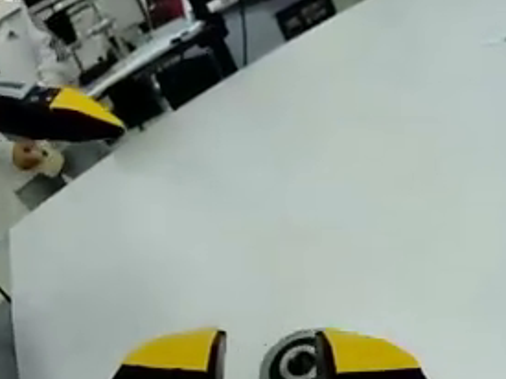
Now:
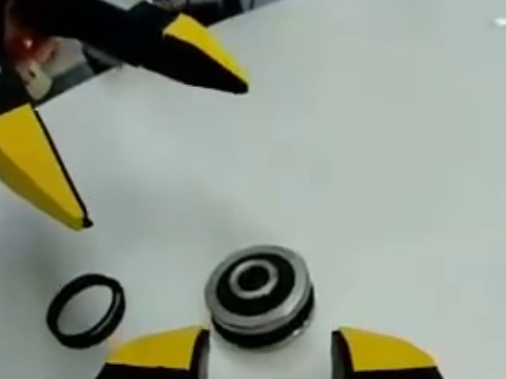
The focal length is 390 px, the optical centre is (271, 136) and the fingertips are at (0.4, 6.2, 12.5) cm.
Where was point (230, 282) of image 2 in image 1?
[281, 367]
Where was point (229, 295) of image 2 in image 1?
out of view
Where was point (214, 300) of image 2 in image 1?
out of view
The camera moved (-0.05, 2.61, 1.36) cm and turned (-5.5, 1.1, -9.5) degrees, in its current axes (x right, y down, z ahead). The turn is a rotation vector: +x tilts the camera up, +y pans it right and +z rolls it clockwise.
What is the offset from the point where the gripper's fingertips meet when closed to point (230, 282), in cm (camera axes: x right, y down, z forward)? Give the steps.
Match in image 1: (281, 367)
Lens distortion: too large to triangulate
Depth: about 14.4 cm
Right of the camera: about -1.6 cm
Down from the camera: about 5.7 cm
From the fingertips = (right, down, depth) - fingertips = (-1.6, 5.7, 14.4) - (0.4, 6.2, 12.5) = (-2.0, -0.5, 1.9) cm
Is that point where the fingertips would close? no
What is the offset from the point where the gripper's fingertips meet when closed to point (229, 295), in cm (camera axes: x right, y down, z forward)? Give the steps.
Match in image 1: out of view, so can't triangulate
Depth: about 14.0 cm
Right of the camera: about -1.6 cm
Down from the camera: about 6.1 cm
From the fingertips = (right, down, depth) - fingertips = (-1.6, 6.1, 14.0) - (0.4, 6.2, 12.5) = (-2.0, -0.1, 1.5) cm
Is that point where the fingertips would close? maybe
